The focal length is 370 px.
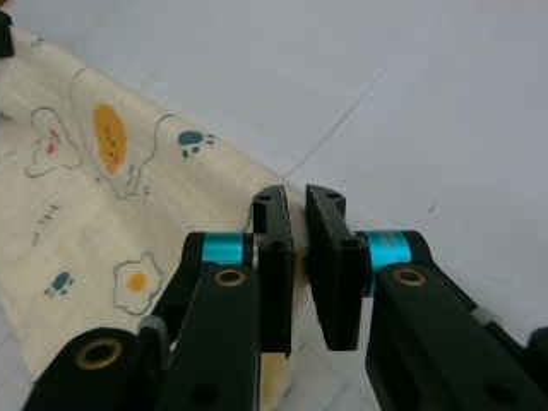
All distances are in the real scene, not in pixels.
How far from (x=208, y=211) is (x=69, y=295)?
0.277ft

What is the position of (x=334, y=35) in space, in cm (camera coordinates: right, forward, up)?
(3.5, 21.4, 9.8)

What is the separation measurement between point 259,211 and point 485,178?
0.10m

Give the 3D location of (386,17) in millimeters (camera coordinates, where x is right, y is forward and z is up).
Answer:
(62, 208, 104)

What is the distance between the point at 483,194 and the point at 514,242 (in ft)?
0.07

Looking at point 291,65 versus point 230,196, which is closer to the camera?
point 230,196

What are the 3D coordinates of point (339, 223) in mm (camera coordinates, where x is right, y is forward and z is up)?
(15, 86, -4)

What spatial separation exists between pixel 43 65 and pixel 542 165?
268 millimetres

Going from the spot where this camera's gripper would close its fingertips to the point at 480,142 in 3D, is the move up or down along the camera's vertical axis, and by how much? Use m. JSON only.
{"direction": "up", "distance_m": 0.032}

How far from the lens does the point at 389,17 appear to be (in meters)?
0.21

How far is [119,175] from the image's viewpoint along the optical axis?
193 mm

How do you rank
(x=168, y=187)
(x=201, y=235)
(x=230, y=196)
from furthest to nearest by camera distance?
1. (x=168, y=187)
2. (x=230, y=196)
3. (x=201, y=235)

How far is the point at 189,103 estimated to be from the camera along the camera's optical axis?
22.5 cm

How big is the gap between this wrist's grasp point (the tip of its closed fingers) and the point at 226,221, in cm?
4.6

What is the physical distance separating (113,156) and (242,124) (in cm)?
7.0

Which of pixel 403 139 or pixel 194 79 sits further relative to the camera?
pixel 194 79

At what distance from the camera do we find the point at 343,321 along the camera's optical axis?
7.9cm

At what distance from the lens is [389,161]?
163 mm

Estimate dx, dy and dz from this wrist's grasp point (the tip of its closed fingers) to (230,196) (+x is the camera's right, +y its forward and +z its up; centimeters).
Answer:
(-2.1, 3.4, 1.0)

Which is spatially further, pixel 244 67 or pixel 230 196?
pixel 244 67

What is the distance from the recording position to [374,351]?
74mm

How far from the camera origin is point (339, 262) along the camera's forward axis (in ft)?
0.25

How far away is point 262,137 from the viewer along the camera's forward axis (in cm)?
19.2

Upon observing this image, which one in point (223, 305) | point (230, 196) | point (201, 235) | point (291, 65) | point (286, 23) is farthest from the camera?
point (286, 23)

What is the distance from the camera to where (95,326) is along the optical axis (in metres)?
0.16

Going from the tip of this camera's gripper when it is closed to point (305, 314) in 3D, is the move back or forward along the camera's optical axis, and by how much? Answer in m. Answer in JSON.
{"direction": "forward", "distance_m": 0.027}

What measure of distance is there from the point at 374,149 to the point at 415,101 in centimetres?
3.1
